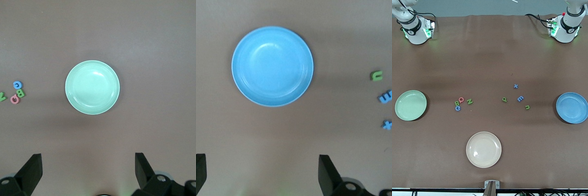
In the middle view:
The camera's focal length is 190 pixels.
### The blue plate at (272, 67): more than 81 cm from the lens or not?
no

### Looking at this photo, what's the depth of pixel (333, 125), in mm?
about 562 mm

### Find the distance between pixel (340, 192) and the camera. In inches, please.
about 4.1 in

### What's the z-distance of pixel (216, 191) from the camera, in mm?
about 634 mm

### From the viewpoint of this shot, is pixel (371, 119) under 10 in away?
no

